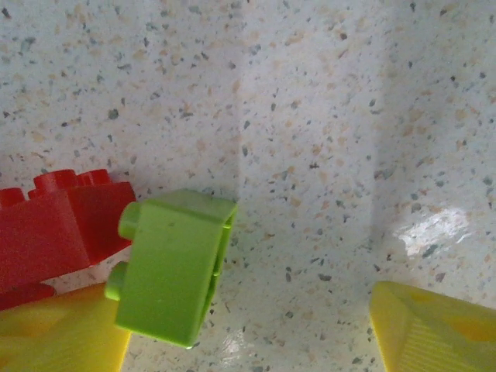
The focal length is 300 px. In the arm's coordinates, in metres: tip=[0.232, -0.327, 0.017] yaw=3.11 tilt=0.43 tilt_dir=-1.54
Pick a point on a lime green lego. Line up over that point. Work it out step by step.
Lime green lego: pixel (174, 267)
Where the gripper would land: (252, 288)
Gap right in the image ≈ -0.017 m
Gap up in the image ≈ 0.016 m
Image right, in the arm's axes = (cos(yaw), sin(yaw)) = (cos(3.11), sin(3.11)) = (-1.000, 0.032)
Image up, in the arm's axes = (-sin(yaw), cos(yaw)) = (-0.032, -1.000)
Move = gap right · image right + gap up · image up = -0.017 · (-1.000, 0.032) + 0.016 · (-0.032, -1.000) = (0.016, -0.017) m
Goal = tip + move = (0.232, -0.327) + (0.016, -0.017) = (0.248, -0.344) m
Distance to move = √(0.016² + (-0.017)²) = 0.023 m
Already lined up (within 0.02 m)? 0.023 ≥ 0.02, so no
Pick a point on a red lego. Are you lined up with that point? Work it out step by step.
Red lego: pixel (58, 228)
Where the gripper would land: (252, 288)
Gap right in the image ≈ -0.045 m
Gap up in the image ≈ 0.025 m
Image right, in the arm's axes = (cos(yaw), sin(yaw)) = (cos(3.11), sin(3.11)) = (-1.000, 0.032)
Image up, in the arm's axes = (-sin(yaw), cos(yaw)) = (-0.032, -1.000)
Move = gap right · image right + gap up · image up = -0.045 · (-1.000, 0.032) + 0.025 · (-0.032, -1.000) = (0.044, -0.026) m
Goal = tip + move = (0.232, -0.327) + (0.044, -0.026) = (0.276, -0.353) m
Distance to move = √(0.044² + (-0.026)²) = 0.051 m
Lined up (within 0.02 m)? 0.051 ≥ 0.02, so no
